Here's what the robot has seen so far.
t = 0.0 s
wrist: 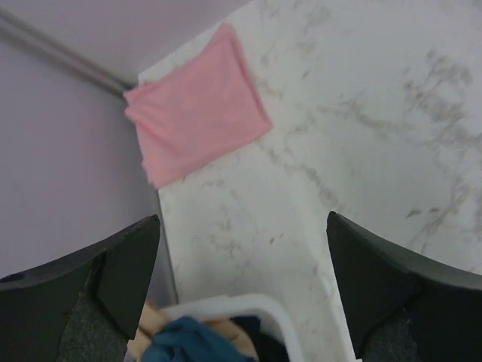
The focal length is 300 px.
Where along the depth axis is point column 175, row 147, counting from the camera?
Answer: 462 mm.
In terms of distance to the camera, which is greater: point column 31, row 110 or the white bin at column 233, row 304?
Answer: Point column 31, row 110.
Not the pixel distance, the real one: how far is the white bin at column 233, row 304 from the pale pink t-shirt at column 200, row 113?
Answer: 281 mm.
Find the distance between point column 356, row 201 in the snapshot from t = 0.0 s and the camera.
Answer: 358 mm.
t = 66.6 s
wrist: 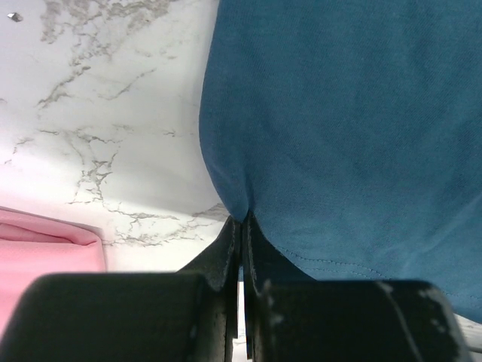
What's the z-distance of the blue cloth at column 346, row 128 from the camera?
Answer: 117 mm.
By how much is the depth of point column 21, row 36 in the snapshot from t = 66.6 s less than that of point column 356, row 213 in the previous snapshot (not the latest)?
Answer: 255 mm.
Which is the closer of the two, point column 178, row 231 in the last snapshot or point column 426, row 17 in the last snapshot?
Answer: Point column 426, row 17 in the last snapshot.
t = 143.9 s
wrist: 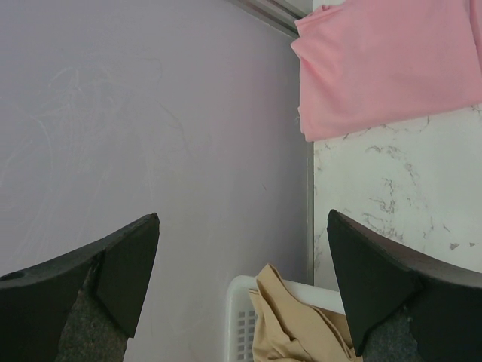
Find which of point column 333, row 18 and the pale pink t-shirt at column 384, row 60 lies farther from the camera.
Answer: Point column 333, row 18.
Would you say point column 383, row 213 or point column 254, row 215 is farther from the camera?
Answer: Point column 254, row 215.
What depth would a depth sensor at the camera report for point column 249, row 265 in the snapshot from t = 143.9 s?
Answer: 414 mm.
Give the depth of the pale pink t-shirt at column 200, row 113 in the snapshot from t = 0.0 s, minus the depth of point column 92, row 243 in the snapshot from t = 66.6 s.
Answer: 286 mm.
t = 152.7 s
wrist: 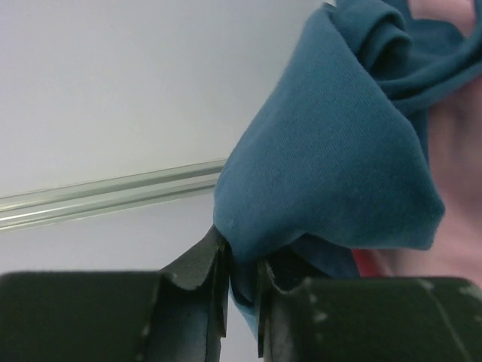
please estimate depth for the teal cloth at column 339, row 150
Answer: 94 mm.
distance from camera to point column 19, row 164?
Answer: 300 mm.
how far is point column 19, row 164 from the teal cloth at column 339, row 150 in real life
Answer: 333 mm.
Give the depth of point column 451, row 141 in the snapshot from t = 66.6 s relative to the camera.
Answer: 115 mm.
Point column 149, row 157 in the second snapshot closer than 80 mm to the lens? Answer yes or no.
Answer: No.
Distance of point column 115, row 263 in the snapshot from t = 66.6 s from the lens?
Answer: 193 mm.
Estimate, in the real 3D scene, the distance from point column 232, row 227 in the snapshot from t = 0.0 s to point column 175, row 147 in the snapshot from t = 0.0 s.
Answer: 154 mm.
